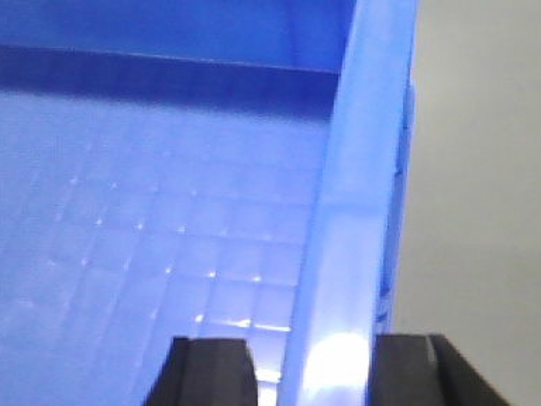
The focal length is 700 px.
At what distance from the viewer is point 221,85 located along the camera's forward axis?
37.4cm

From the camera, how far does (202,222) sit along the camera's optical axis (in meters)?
0.34

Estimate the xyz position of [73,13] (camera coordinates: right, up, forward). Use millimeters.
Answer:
(-108, 104, 389)

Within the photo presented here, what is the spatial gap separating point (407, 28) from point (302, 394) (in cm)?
11.9

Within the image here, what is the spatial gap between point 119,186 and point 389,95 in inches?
8.11

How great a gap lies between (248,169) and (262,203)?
0.84 inches

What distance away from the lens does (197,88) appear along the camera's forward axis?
14.75 inches

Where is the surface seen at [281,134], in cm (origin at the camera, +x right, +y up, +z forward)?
(0.5, 3.5, 35.1)

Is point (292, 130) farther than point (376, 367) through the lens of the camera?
Yes

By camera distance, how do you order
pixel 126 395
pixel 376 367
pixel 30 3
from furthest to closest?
pixel 30 3
pixel 126 395
pixel 376 367

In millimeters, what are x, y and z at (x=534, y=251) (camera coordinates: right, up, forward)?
(410, -76, 1073)

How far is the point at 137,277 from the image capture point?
12.15 inches

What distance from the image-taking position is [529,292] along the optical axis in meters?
1.08

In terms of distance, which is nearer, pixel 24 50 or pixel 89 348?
pixel 89 348

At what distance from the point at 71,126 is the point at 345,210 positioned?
0.25 m

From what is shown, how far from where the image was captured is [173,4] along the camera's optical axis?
370mm

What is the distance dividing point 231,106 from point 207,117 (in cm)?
1.4

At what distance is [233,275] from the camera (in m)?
0.32

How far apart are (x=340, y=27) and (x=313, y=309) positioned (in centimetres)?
25.0

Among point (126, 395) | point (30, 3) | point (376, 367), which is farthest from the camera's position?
point (30, 3)

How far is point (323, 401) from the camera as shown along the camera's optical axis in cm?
11.6

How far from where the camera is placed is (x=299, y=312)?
13.4 centimetres

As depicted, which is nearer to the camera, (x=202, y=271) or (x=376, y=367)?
(x=376, y=367)
